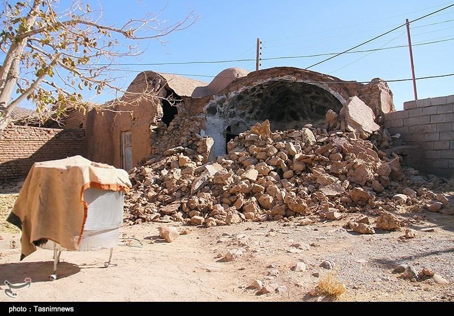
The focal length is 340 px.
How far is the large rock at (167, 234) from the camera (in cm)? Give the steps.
Edge pixels: (158, 233), (179, 233)
True size ≈ 34.2 cm
Size in pixels = 179 − 158 = 21 px
Distance = focal length × true size / size in pixels = 340 × 34.2 / 21 = 553.7 cm
